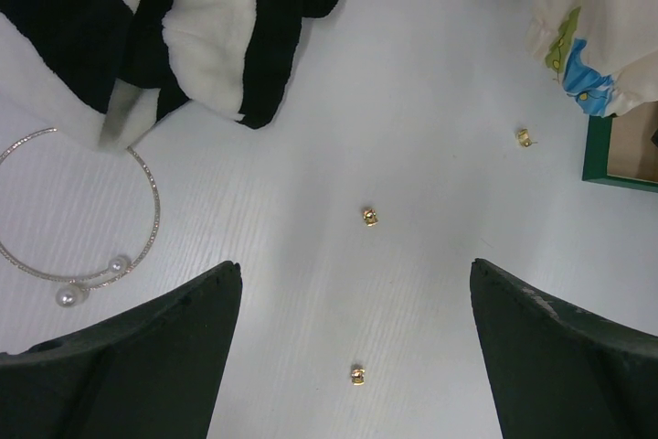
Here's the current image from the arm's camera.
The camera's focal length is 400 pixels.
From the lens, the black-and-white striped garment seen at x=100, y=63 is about 0.223 meters away.
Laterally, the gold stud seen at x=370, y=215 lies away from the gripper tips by 0.011 meters right.
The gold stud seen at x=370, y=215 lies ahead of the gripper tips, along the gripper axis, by 0.113 meters.
